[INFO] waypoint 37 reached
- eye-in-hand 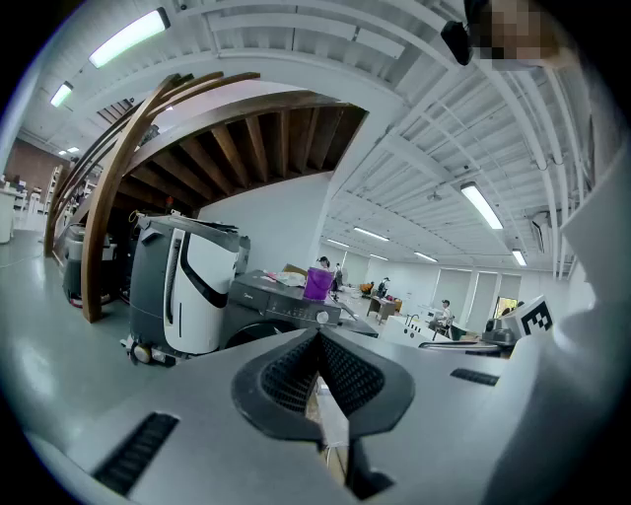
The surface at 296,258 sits 2.07 meters from the camera.
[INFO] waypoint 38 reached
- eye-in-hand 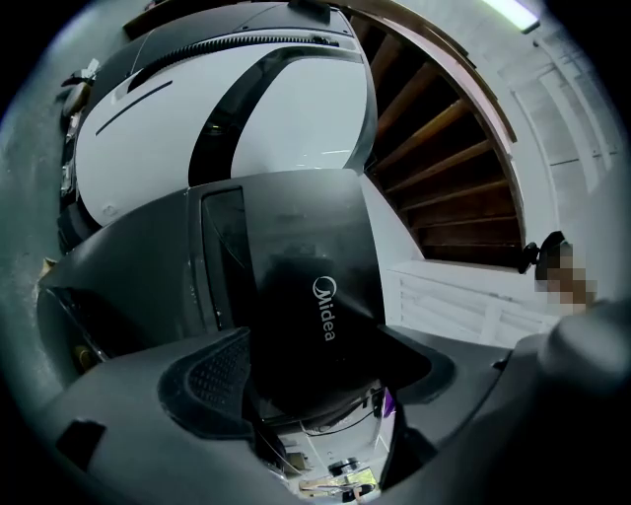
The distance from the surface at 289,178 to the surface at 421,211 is 1.80 meters.
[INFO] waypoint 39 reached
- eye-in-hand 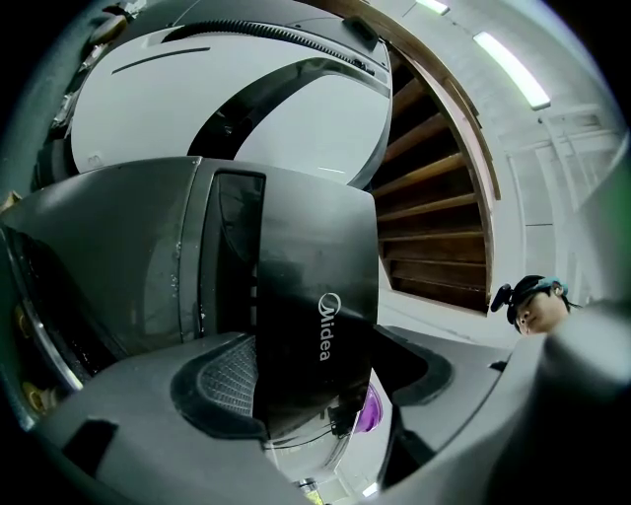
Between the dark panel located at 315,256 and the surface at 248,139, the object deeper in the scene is the surface at 248,139.
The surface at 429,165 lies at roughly 0.80 meters from the camera.
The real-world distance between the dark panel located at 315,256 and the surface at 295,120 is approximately 0.29 meters.
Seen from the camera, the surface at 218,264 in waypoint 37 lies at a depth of 0.83 meters.
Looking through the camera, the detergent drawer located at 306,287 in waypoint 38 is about 0.10 meters away.
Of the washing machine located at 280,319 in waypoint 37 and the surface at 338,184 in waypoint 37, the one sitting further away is the surface at 338,184 in waypoint 37.
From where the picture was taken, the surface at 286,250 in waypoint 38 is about 0.10 meters away.
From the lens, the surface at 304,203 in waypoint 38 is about 0.10 meters away.
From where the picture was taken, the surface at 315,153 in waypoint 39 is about 0.28 meters away.
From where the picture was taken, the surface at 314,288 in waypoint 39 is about 0.09 meters away.
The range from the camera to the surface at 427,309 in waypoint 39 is 1.30 meters.
